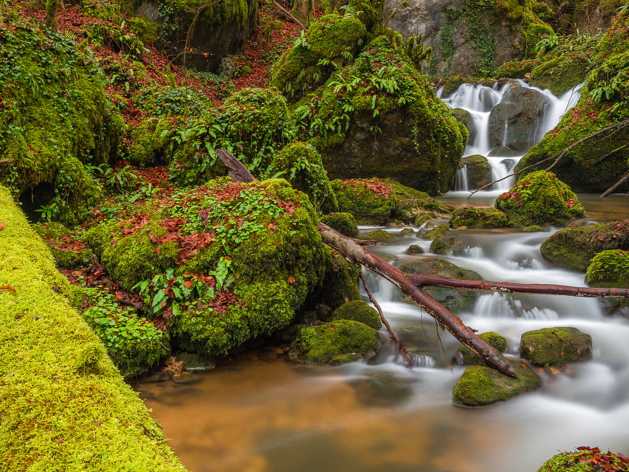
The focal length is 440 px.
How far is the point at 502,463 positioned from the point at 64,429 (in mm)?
4414

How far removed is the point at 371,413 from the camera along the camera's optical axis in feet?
17.6

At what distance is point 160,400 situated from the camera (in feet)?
16.1

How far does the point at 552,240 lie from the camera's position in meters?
9.12

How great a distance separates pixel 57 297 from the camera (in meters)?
2.73

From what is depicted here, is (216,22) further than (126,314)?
Yes

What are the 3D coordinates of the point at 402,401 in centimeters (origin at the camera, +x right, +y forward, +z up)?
(104, 563, -201)

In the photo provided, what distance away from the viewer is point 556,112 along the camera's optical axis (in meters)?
16.7

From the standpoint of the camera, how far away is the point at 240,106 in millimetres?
9867

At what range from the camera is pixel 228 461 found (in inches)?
174

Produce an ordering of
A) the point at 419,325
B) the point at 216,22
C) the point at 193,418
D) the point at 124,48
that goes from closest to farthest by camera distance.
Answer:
the point at 193,418
the point at 419,325
the point at 124,48
the point at 216,22

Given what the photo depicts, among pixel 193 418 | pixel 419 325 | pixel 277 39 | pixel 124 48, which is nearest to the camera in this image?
pixel 193 418

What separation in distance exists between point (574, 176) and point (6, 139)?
14.7 m

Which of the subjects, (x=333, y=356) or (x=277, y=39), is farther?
(x=277, y=39)

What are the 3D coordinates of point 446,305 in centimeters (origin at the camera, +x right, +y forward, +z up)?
(210, 752, -111)

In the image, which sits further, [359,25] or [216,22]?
[216,22]

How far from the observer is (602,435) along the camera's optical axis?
5280 mm

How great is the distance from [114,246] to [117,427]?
4900 mm

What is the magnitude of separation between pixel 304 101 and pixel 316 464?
1135 centimetres

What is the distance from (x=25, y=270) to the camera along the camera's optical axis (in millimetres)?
2868

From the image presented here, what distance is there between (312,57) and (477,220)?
7.27 meters

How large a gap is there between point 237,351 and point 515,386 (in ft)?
11.3

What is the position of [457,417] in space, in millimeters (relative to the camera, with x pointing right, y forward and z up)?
(1591, 5337, -2049)
